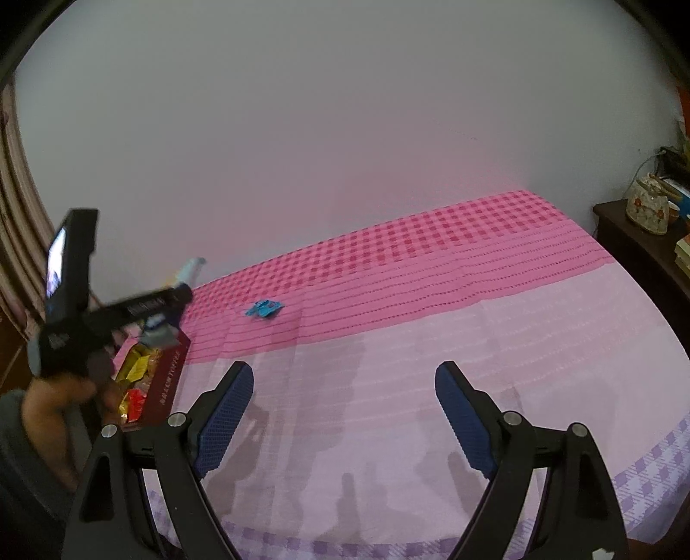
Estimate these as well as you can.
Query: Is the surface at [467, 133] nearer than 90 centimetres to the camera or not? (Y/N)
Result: Y
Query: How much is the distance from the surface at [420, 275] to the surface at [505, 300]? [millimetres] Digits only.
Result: 132
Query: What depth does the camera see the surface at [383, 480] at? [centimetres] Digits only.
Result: 18
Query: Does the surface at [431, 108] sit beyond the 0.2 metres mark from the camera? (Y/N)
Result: Y
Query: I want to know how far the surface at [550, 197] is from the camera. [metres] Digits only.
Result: 0.45
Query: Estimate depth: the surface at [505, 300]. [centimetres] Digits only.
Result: 28
